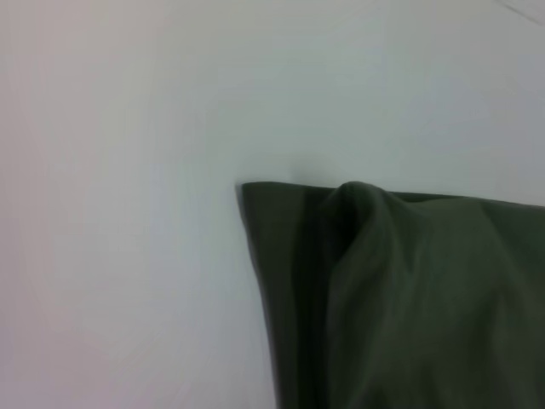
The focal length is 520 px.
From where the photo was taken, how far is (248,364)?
21.3 cm

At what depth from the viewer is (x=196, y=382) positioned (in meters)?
0.199

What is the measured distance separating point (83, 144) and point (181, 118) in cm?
4.7

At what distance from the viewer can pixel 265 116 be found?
262mm

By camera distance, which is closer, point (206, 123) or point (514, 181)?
point (206, 123)

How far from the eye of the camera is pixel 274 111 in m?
0.267

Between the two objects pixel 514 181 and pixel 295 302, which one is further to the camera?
pixel 514 181

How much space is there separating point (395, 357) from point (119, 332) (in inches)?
5.00

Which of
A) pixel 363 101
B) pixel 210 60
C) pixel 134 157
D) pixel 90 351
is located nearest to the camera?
pixel 90 351

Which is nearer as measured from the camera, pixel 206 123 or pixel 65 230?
pixel 65 230

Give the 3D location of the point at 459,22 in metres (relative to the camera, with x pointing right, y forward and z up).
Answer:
(0.144, 0.393, 0.139)

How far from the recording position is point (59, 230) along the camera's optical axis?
192 millimetres

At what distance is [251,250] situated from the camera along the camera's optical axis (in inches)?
9.12

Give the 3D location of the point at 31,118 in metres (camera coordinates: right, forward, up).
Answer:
(-0.090, 0.200, 0.034)

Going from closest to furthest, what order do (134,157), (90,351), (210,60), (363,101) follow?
(90,351) < (134,157) < (210,60) < (363,101)

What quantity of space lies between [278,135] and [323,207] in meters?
0.044

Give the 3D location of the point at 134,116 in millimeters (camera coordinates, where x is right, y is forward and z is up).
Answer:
(-57, 223, 39)

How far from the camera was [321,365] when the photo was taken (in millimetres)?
227

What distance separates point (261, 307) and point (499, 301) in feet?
0.515

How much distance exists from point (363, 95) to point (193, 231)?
14.5cm

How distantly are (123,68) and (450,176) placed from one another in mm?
203

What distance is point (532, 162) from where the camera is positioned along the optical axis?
37.7cm

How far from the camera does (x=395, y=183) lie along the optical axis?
0.296 m
